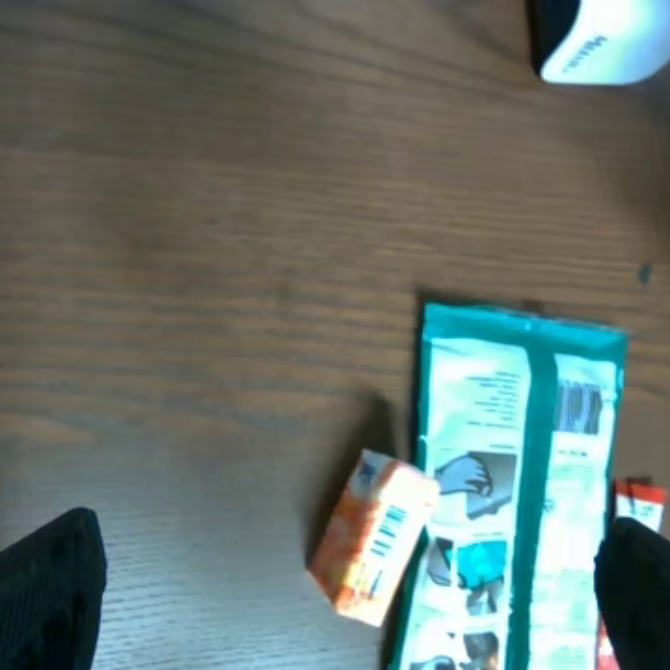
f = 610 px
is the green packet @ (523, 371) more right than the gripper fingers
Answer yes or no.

yes

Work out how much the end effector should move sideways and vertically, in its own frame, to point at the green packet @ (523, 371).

93 millimeters to the right, then 98 millimeters down

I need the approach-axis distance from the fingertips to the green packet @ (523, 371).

~230 millimeters

